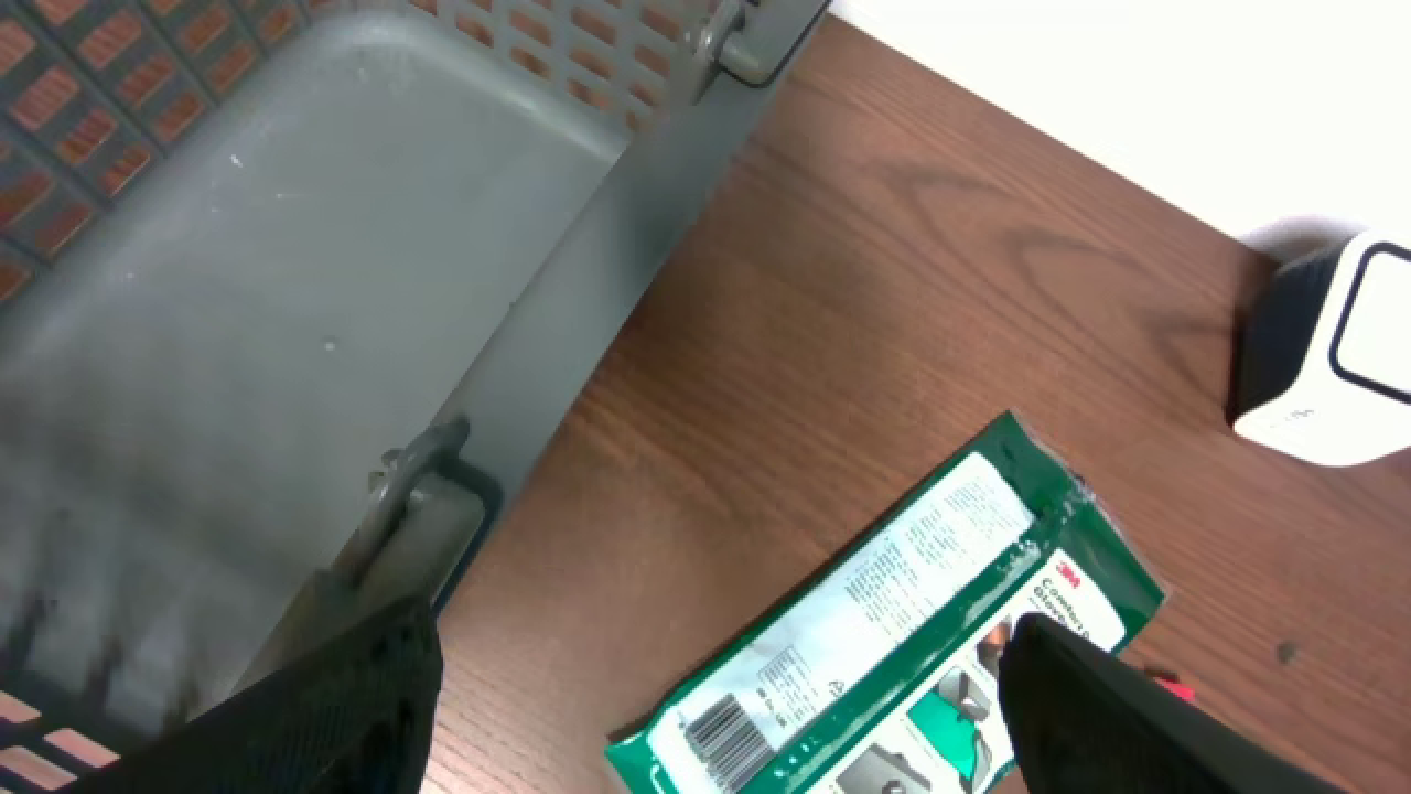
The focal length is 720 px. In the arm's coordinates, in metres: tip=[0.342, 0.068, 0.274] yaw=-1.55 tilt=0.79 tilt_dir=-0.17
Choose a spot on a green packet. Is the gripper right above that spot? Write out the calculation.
Green packet: pixel (845, 702)
Spot straight below the gripper: (596, 635)
Offset right in the image ≈ 0.124 m
Offset up in the image ≈ -0.031 m
Image right, in the arm's axes = (cos(yaw), sin(yaw)) = (cos(-1.55), sin(-1.55)) = (0.021, -1.000)
Image up, in the arm's axes = (-sin(yaw), cos(yaw)) = (1.000, 0.021)
Move = offset right × image right + offset up × image up = 0.124 × (0.021, -1.000) + (-0.031) × (1.000, 0.021) = (-0.028, -0.125) m
Goal = tip + move = (0.342, 0.068) + (-0.028, -0.125) = (0.314, -0.057) m
Distance to move = √((-0.028)² + (-0.125)²) = 0.128 m
Lined up (within 0.02 m)? 0.128 ≥ 0.02, so no
